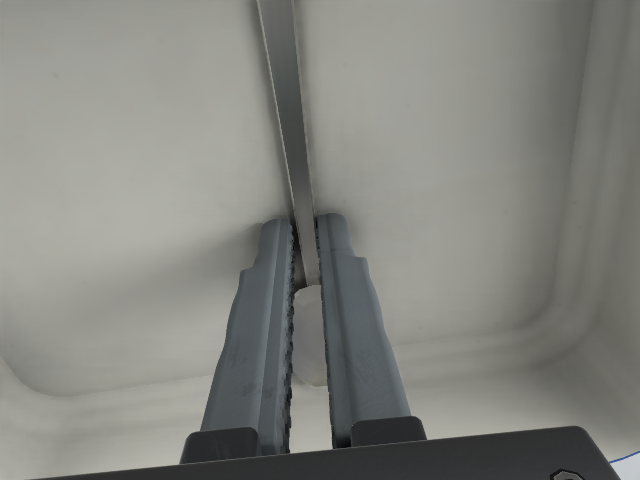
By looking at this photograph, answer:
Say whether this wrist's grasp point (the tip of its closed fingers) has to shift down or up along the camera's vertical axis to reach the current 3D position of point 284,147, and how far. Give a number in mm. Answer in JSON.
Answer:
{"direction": "up", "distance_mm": 30}

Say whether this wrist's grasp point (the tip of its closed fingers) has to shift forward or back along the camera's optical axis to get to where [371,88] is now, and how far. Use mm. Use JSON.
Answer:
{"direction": "back", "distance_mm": 26}

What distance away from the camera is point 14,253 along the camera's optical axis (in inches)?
6.56

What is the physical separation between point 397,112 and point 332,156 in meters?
0.03

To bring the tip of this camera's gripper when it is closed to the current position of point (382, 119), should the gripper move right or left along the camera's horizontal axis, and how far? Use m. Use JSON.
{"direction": "right", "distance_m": 0.027}

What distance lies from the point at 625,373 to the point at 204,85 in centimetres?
19.2

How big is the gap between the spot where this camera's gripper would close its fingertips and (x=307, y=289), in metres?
0.02

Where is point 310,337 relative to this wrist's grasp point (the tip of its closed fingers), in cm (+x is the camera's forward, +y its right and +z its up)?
(2.5, 0.1, -4.6)

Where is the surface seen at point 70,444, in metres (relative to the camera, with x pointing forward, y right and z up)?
(0.202, -0.118, -0.096)

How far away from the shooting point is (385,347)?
0.09 meters

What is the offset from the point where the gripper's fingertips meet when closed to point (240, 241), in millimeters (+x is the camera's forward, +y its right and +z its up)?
(1, -26, -2)

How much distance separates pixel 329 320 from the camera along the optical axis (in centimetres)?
10.4

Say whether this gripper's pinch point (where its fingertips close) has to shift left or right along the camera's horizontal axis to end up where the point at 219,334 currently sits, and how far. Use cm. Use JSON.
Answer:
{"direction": "left", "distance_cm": 3.9}

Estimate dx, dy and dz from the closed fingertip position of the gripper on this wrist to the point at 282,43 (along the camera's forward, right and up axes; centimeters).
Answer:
(-3.8, -0.6, 5.8)

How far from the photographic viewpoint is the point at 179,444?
194 millimetres

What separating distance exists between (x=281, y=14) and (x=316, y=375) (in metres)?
0.15

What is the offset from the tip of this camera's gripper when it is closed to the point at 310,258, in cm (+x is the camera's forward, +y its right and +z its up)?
(0.2, 0.2, -0.9)

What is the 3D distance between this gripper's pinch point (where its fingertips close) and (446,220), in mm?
56

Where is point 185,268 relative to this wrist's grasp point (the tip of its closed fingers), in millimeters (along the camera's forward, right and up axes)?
(6, -49, -13)

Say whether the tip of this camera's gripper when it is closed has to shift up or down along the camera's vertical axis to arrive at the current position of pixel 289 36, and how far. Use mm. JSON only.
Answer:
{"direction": "up", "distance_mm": 60}
